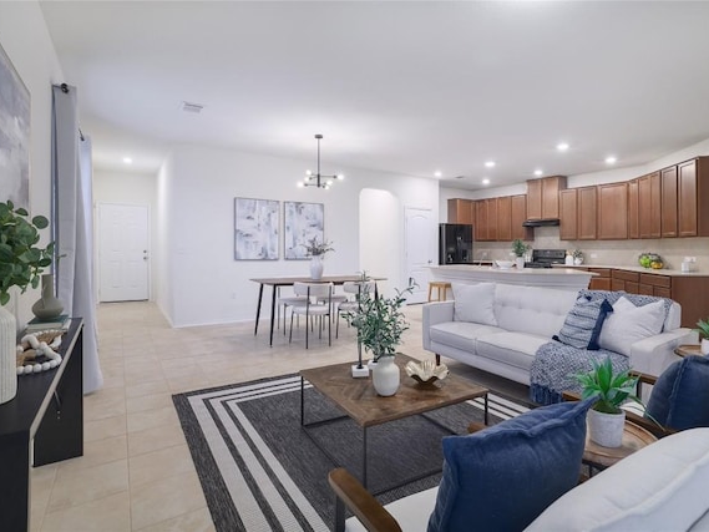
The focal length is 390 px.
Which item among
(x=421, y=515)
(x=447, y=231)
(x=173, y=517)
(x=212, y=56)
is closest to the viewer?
(x=421, y=515)

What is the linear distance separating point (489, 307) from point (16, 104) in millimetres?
3688

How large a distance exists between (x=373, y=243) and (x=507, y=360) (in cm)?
631

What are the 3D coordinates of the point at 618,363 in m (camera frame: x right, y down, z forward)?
(1.73, 0.64, 2.60)

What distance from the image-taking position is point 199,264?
231 inches

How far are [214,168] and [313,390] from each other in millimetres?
4123

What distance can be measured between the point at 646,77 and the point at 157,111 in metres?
4.88

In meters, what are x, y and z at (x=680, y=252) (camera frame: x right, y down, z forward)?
(4.95, -0.21, 6.05)

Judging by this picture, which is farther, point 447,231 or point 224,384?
point 447,231

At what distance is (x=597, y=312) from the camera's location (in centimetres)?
285

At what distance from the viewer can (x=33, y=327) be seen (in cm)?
189

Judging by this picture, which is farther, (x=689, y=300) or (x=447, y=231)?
(x=447, y=231)

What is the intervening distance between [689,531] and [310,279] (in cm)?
477

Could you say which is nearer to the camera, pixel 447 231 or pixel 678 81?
pixel 678 81

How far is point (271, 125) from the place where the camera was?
4755mm

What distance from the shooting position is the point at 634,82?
11.8 ft

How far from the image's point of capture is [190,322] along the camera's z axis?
226 inches

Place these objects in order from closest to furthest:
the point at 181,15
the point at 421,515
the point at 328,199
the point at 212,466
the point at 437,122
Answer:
the point at 421,515 → the point at 212,466 → the point at 181,15 → the point at 437,122 → the point at 328,199

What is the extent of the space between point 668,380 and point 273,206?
5.71m

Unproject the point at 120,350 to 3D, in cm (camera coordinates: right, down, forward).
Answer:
(-268, 97, 435)

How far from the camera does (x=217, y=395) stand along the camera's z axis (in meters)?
3.09

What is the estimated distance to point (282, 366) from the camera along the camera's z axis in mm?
3875

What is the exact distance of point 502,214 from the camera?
8852mm
